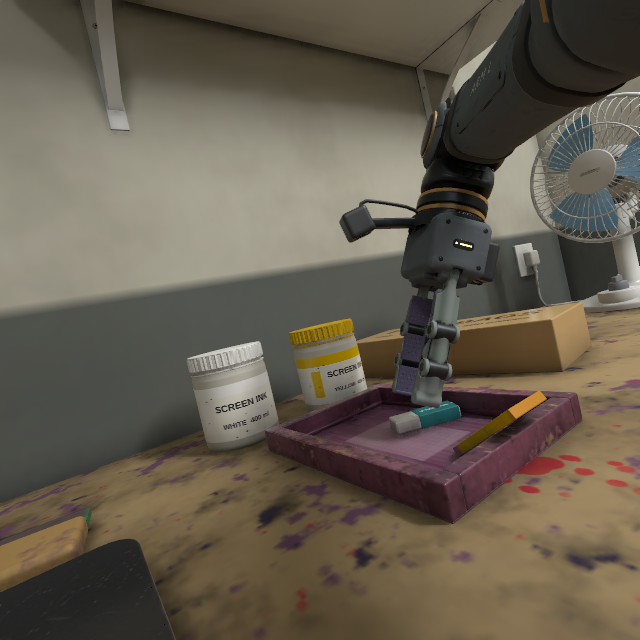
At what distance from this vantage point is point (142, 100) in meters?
0.55

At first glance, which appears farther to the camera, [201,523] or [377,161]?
[377,161]

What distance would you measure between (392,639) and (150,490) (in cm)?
28.1

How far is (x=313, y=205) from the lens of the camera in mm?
684

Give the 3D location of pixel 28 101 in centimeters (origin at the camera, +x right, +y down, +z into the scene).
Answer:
(-35.7, -26.7, 47.3)

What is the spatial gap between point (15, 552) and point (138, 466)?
18.5 cm

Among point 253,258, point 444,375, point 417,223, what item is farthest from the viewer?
point 253,258

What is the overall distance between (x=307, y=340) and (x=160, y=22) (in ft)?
1.72

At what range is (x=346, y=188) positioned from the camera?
2.391 ft

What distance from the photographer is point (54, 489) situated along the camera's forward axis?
424 mm

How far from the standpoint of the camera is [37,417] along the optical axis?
44.5cm

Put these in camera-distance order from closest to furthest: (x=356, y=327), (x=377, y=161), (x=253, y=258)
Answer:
(x=253, y=258)
(x=356, y=327)
(x=377, y=161)

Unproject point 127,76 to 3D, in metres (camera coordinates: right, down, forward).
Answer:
(-0.268, -0.339, 0.538)

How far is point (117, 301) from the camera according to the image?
502mm

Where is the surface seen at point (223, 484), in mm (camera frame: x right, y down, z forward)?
(-82, 140, 328)

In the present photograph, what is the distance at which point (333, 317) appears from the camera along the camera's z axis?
68.2 centimetres

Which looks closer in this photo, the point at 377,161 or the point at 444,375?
the point at 444,375

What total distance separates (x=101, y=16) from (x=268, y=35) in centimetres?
29.7

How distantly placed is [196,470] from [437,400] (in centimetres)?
24.0

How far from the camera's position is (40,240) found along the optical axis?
46.4cm

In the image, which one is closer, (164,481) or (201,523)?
(201,523)

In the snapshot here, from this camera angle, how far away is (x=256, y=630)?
0.534 feet

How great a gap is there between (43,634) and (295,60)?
806mm
